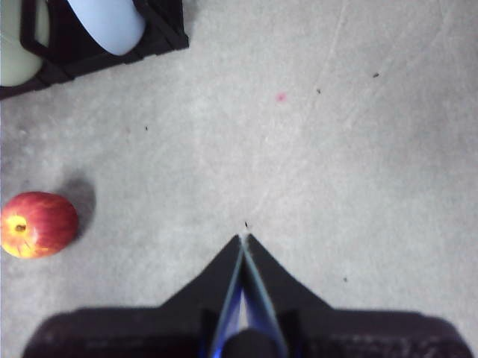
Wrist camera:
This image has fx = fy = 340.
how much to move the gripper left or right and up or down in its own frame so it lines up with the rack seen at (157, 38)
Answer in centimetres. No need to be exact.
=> Left: 9 cm, up: 8 cm
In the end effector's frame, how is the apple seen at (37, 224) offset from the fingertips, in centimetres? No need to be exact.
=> Left: 21 cm, down: 10 cm, forward: 19 cm
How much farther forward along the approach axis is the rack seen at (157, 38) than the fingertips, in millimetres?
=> 286 mm
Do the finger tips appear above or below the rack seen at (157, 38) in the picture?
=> Below
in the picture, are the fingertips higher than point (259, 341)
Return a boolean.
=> True
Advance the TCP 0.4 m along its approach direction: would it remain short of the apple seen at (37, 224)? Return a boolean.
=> False
